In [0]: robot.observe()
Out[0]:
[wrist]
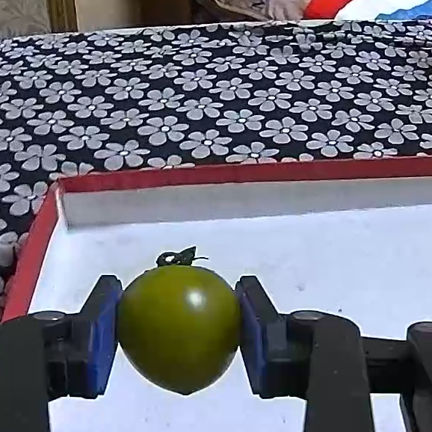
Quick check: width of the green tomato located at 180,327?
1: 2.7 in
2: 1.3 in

2

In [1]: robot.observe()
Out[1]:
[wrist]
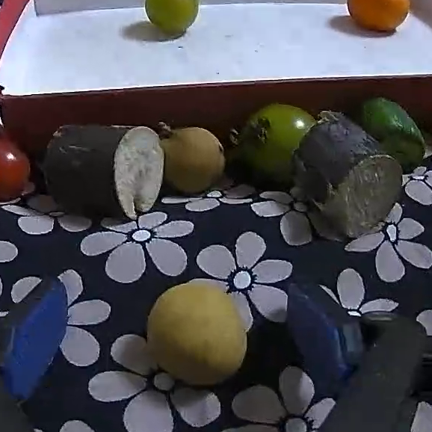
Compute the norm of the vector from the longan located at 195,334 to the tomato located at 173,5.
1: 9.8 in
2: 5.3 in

1

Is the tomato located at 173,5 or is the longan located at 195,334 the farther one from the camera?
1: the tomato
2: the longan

1

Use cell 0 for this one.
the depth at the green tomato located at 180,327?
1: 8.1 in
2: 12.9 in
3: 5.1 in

3

